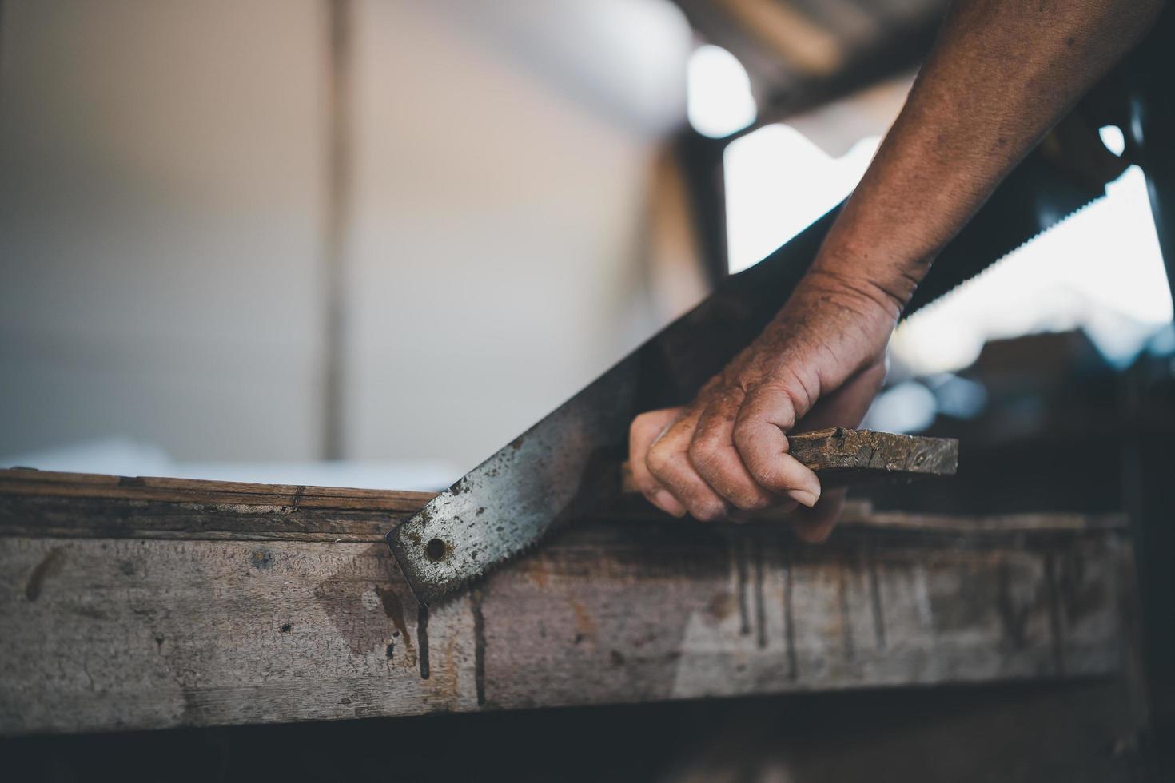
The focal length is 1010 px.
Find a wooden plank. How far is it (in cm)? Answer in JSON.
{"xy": [860, 455], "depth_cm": 35.2}
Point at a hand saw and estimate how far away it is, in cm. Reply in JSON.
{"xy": [664, 380], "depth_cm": 46.3}
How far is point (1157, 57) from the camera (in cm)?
45.5
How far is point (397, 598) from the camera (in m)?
0.39
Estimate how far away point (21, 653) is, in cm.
33.0
